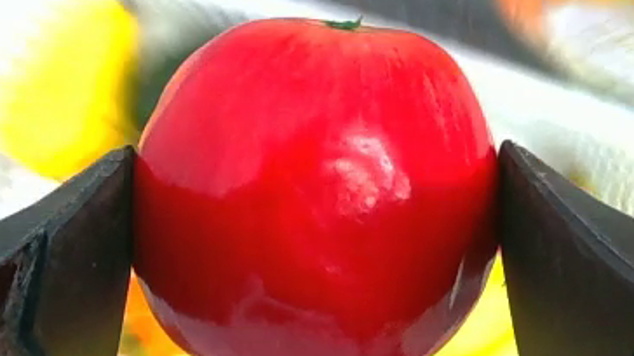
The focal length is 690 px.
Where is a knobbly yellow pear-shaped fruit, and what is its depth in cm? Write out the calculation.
Location: (61, 109)
Edges: (26, 167), (133, 14)
Apparent size = sqrt((133 - 26)^2 + (167 - 14)^2) = 187 px
Physical size: about 8.8 cm
Distance from the camera = focal length * physical size / apparent size = 690 * 8.8 / 187 = 32.5 cm
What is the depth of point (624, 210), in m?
0.297
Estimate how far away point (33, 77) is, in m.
0.332
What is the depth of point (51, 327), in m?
0.093
